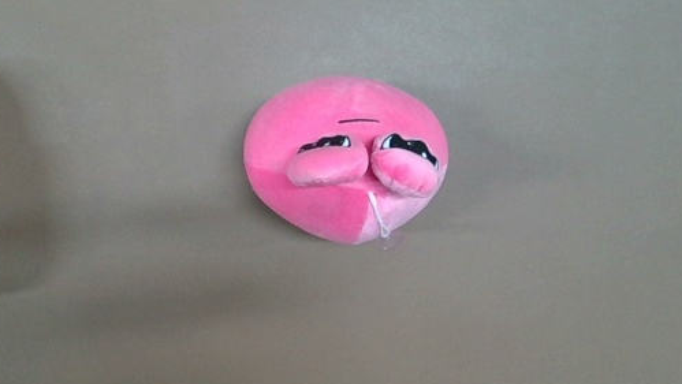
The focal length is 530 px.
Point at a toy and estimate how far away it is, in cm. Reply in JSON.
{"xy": [345, 152], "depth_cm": 39.0}
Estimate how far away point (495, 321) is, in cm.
60.4
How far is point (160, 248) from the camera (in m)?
0.60
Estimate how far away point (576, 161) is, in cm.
56.0
